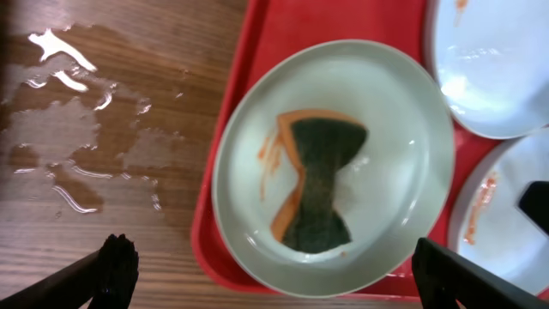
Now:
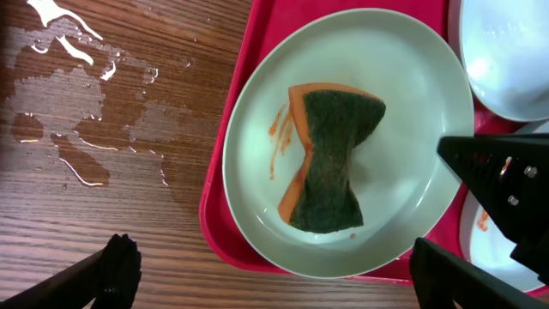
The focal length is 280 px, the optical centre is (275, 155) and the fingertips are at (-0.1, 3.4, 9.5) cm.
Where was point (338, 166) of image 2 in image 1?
[326, 189]
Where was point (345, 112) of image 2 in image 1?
[330, 138]
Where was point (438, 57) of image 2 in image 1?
[418, 86]
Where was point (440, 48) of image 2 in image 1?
[419, 77]
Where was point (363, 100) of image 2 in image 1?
[345, 127]
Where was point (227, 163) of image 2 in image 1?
[219, 186]
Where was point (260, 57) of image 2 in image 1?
[247, 86]
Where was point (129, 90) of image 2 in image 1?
[123, 120]
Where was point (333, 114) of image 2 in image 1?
[319, 140]
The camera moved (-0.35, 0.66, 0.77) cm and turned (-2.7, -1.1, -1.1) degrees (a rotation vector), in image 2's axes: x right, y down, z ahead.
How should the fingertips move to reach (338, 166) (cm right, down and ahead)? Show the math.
In image 1: (326, 189)
Lens distortion: small
With the camera's turn undone = (326, 189) rotated by (2.7, 1.1, 1.1) degrees = (331, 177)
Shift in y = 177 - 166 = 11 px
Pixels from centre = 177 - 155 = 22 px
Depth = (focal length · move down - pixels from centre · move ahead) / shift = (280 · 0.66 - 22 · 0.77) / 11 = (184.8 - 16.94) / 11 = 167.86 / 11 = 15.3 cm
Right of the camera = (x - centre x) · depth / focal length = (338 - 275) · 15.3 / 280 = 3.4 cm
Down from the camera = (y - centre y) · depth / focal length = (166 - 155) · 15.3 / 280 = 0.6 cm
Offset = (right, down, depth) - fingertips = (3.4, 0.6, 15.3) - (-0.1, 3.4, 9.5) = (3.5, -2.8, 5.8) cm
If I closed now, would that point be between the fingertips? no
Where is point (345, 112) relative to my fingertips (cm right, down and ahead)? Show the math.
In image 1: (330, 138)
Lens distortion: small
With the camera's turn undone = (330, 138) rotated by (2.7, 1.1, 1.1) degrees = (336, 126)
Shift in y = 126 - 112 = 14 px
Pixels from centre = 126 - 155 = -29 px
Depth = (focal length · move down - pixels from centre · move ahead) / shift = (280 · 0.66 - (-29) · 0.77) / 14 = (184.8 - (-22.33)) / 14 = 207.13 / 14 = 14.8 cm
Right of the camera = (x - centre x) · depth / focal length = (345 - 275) · 14.8 / 280 = 3.7 cm
Down from the camera = (y - centre y) · depth / focal length = (112 - 155) · 14.8 / 280 = -2.3 cm
Offset = (right, down, depth) - fingertips = (3.7, -2.3, 14.8) - (-0.1, 3.4, 9.5) = (3.8, -5.7, 5.3) cm
If I closed now, would that point be between the fingertips? no
